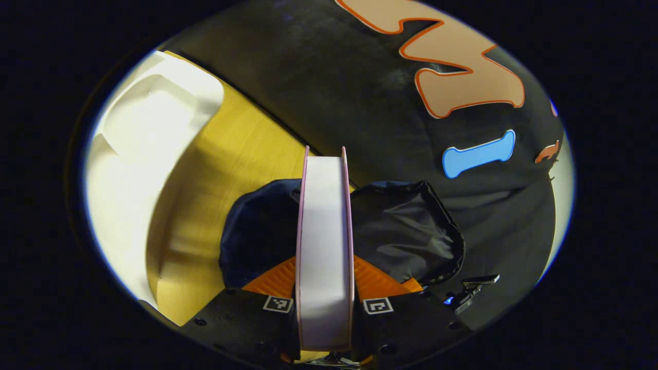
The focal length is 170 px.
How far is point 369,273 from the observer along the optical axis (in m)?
0.099

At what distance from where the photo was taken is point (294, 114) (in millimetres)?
309

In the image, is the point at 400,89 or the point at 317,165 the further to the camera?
the point at 400,89

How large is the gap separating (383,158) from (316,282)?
39.5 centimetres

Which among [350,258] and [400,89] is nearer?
[350,258]

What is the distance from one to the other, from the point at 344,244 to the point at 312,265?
0.086 feet

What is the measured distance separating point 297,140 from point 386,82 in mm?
265

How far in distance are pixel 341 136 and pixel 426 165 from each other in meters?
0.269

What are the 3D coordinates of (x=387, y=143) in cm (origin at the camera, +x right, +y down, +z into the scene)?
(14.0, -11.8, 36.1)

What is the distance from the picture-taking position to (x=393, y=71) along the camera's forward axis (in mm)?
188

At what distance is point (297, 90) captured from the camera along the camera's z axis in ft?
0.827

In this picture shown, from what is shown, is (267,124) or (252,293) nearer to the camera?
(252,293)

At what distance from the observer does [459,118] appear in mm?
240

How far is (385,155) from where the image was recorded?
401mm

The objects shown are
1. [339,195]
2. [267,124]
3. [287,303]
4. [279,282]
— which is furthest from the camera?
[267,124]

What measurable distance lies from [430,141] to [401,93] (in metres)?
0.167

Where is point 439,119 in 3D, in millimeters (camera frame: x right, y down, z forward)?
(235, -163, 263)

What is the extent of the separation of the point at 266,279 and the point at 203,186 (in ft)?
0.683

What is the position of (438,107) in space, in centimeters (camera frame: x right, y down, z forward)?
(21.5, -17.8, 23.4)

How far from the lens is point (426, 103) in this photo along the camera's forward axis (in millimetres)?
235

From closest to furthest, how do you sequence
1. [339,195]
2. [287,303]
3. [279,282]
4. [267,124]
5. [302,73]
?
1. [287,303]
2. [279,282]
3. [339,195]
4. [302,73]
5. [267,124]

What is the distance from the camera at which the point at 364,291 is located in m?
0.078

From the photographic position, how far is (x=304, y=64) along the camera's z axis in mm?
195
